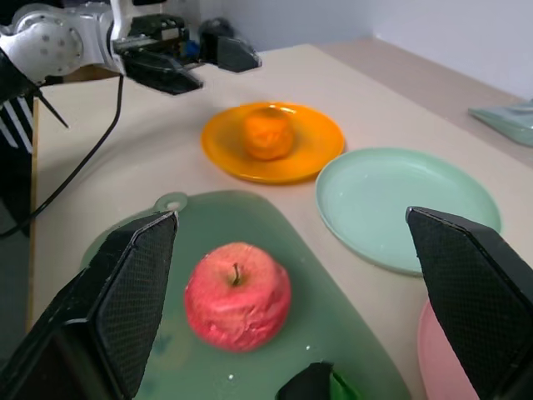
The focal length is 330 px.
the round orange fruit depth value (millimeters): 412
object width the round orange fruit (millimeters): 73
